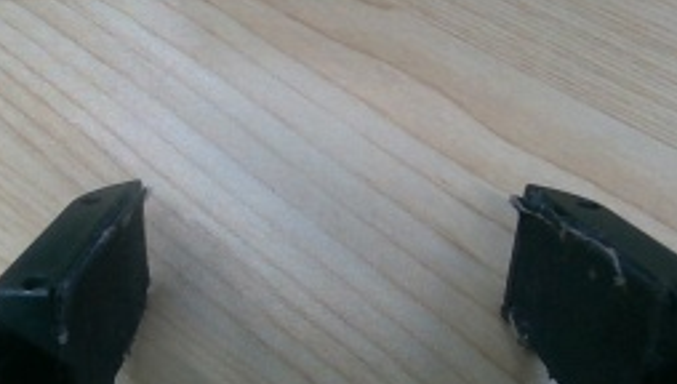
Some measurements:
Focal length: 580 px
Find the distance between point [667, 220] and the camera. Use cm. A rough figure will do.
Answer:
12 cm
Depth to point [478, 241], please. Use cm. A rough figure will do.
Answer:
12 cm
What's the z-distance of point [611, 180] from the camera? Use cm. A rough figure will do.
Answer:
13 cm
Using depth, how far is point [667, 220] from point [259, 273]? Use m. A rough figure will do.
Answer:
0.08 m
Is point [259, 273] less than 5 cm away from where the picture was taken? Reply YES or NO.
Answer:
NO
